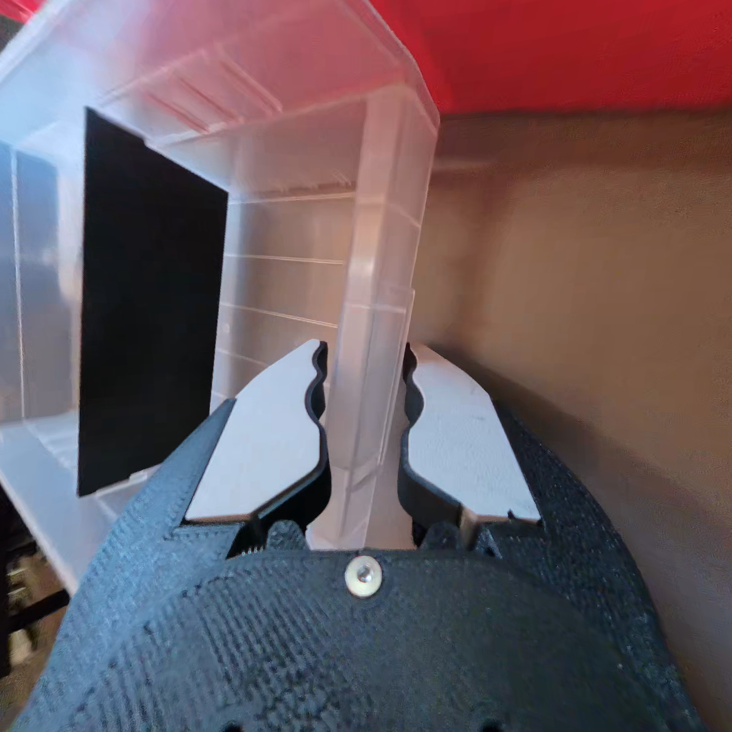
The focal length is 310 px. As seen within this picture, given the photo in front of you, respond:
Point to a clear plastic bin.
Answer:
(380, 245)

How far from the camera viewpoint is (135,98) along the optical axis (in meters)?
0.134

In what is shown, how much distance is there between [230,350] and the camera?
0.217m

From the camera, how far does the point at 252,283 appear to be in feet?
0.657

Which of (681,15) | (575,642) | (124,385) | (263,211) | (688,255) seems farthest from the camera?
(263,211)

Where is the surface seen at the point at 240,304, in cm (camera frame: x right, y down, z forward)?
(-8.5, -4.2, 20.8)

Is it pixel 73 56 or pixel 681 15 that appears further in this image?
pixel 73 56

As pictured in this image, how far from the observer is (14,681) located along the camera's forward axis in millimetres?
3527

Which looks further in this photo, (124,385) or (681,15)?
(124,385)

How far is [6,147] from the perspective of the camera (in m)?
0.238

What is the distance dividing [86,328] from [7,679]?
6413 mm

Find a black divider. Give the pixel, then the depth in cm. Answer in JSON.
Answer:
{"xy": [146, 301], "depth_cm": 17.0}

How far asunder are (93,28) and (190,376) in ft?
0.516

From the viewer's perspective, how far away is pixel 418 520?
7.6 centimetres

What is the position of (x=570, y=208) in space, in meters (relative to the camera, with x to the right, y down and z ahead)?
(0.078, -0.060, 0.117)

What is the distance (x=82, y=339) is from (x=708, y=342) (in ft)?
0.833

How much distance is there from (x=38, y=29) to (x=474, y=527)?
21.2 cm

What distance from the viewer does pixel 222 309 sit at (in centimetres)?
21.9

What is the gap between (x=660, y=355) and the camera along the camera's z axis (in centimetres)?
10.7
